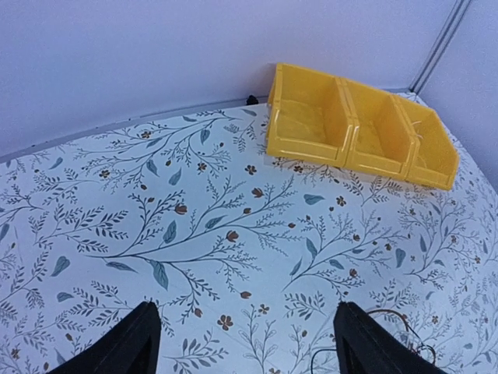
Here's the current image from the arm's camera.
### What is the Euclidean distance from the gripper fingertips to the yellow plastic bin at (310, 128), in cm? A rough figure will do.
40 centimeters.

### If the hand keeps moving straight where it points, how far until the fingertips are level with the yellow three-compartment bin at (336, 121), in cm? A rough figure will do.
35 centimeters.

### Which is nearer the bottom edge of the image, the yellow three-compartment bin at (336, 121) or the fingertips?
The fingertips.

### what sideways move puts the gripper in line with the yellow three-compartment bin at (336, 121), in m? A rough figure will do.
Right 0.14 meters.

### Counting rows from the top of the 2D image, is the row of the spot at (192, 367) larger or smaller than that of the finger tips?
Larger.

